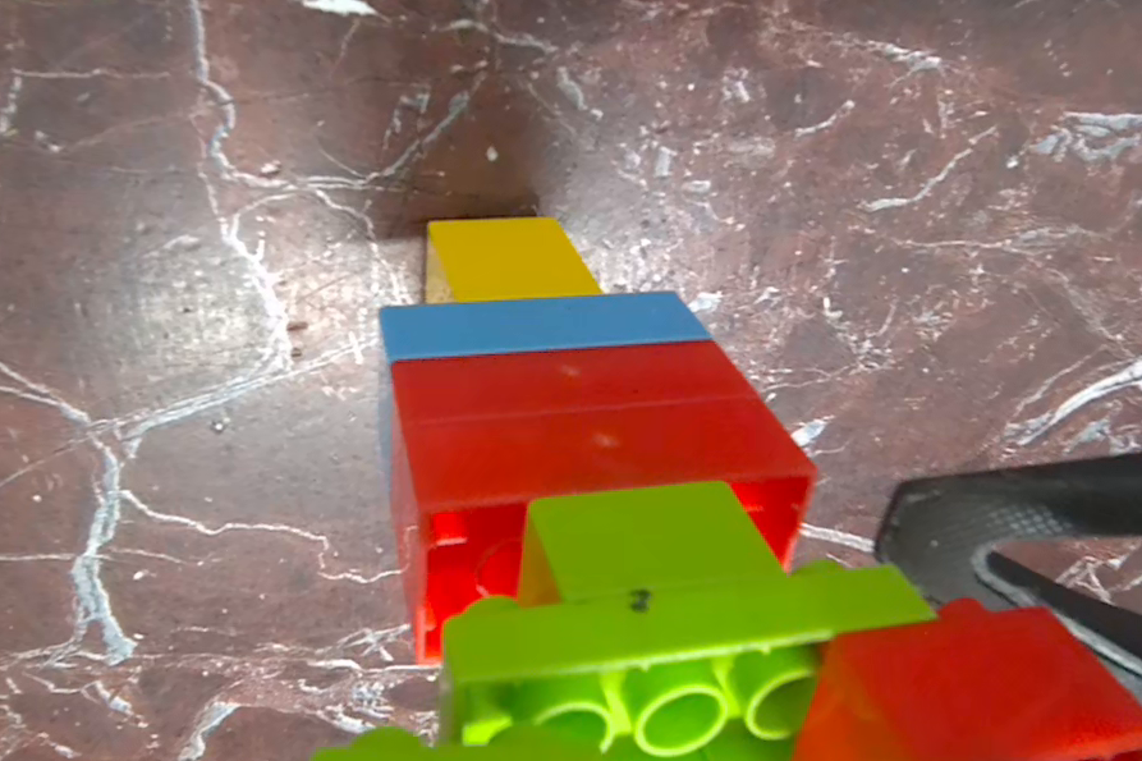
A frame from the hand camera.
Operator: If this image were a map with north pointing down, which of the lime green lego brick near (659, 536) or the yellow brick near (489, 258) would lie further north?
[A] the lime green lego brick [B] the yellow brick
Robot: [A] the lime green lego brick
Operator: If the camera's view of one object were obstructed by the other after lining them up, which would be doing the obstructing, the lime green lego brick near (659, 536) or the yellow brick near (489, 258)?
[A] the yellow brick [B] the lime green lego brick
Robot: [B] the lime green lego brick
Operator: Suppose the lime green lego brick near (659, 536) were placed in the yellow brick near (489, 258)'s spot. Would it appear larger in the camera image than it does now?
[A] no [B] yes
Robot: [A] no
